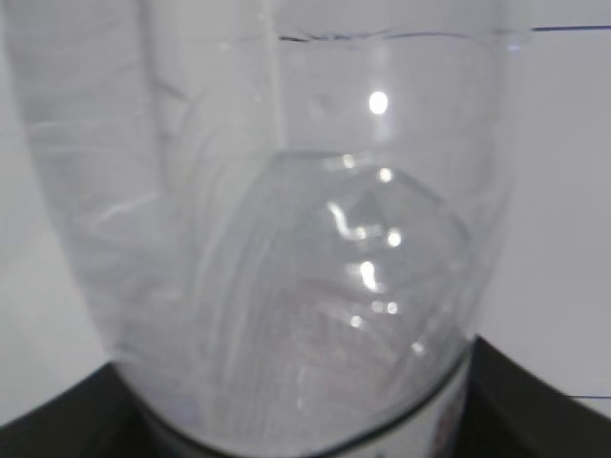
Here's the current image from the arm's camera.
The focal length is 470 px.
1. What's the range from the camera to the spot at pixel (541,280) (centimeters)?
about 33.3 centimeters
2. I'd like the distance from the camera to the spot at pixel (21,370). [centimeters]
about 33.5 centimeters
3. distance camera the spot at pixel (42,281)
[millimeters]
about 364 millimeters
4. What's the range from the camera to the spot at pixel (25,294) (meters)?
about 0.342 meters
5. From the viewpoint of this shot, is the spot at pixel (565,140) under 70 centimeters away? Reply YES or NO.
YES
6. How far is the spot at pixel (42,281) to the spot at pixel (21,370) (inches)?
about 2.6 inches
